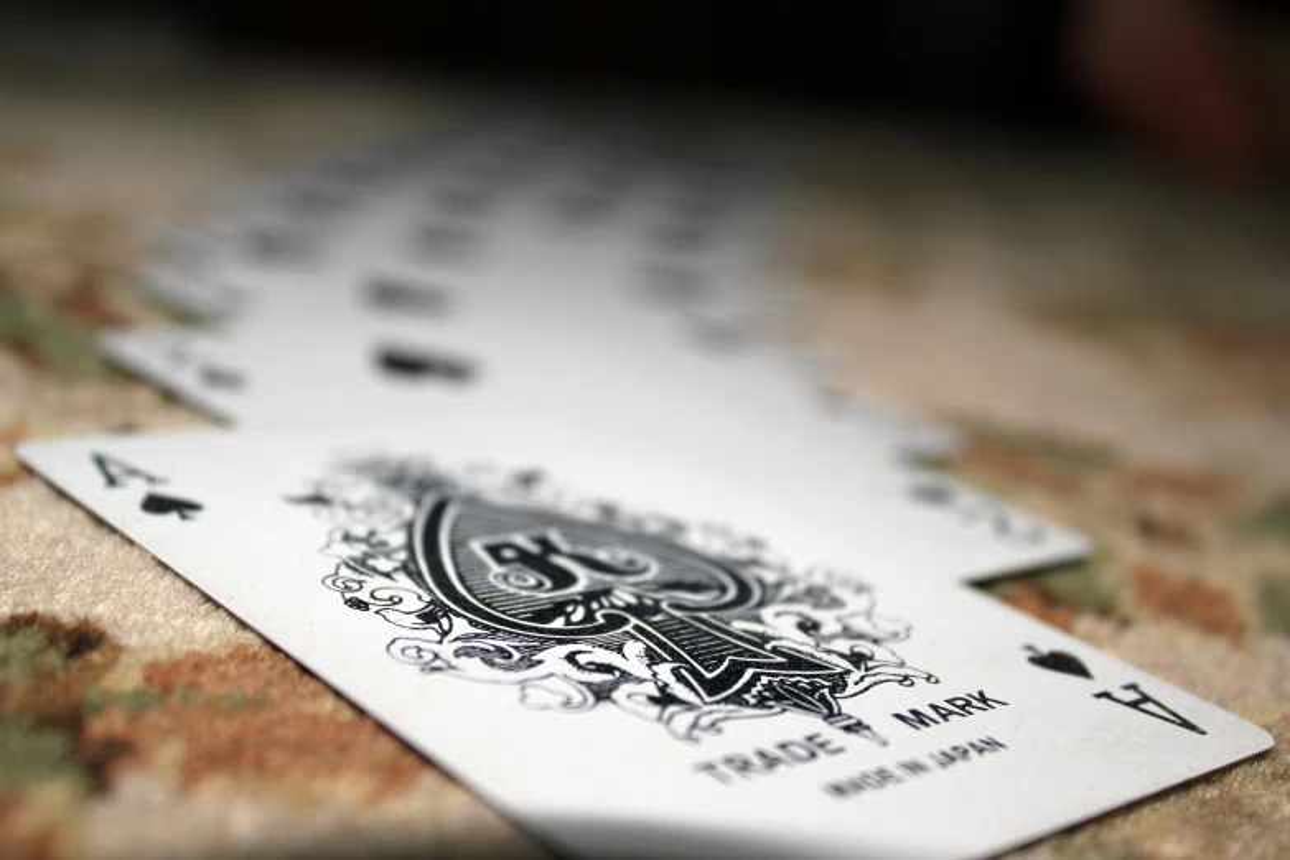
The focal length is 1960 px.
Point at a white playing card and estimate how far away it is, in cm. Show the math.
Position in the image: (653, 641)
Edge pixels: (20, 453), (1256, 750)
Apparent size = √((1256 - 20)² + (750 - 453)²) = 1271 px
Real size ≈ 9.3 cm
Distance from the camera = focal length × real size / apparent size = 1960 × 9.3 / 1271 = 14.3 cm
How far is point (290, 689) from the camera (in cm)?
13.2
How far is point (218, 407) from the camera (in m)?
0.181
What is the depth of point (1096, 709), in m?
0.144
